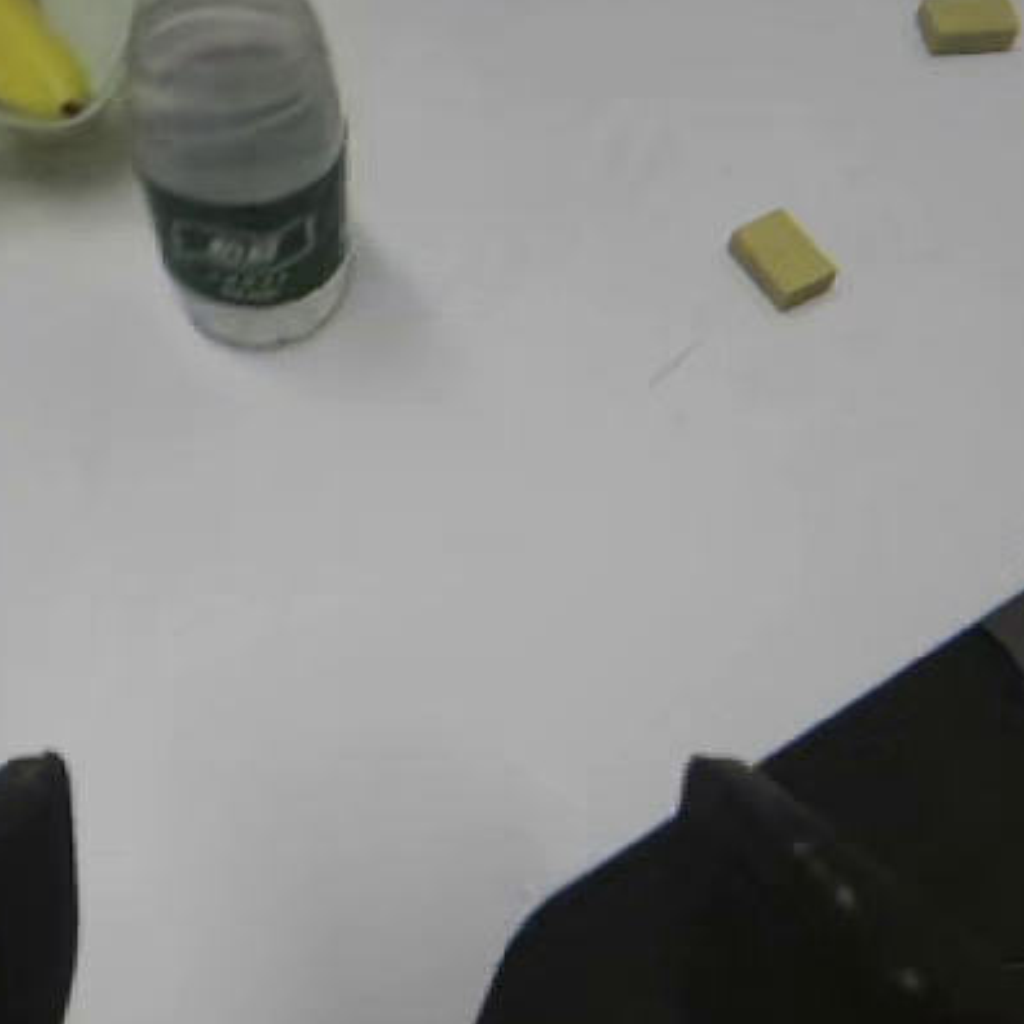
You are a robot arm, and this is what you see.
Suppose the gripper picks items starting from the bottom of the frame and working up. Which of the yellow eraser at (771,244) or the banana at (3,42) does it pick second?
the banana
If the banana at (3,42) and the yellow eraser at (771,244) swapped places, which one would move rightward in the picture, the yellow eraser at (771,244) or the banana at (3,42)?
the banana
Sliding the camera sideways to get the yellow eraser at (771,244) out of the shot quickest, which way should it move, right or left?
left
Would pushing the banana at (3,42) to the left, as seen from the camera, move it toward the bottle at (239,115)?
no
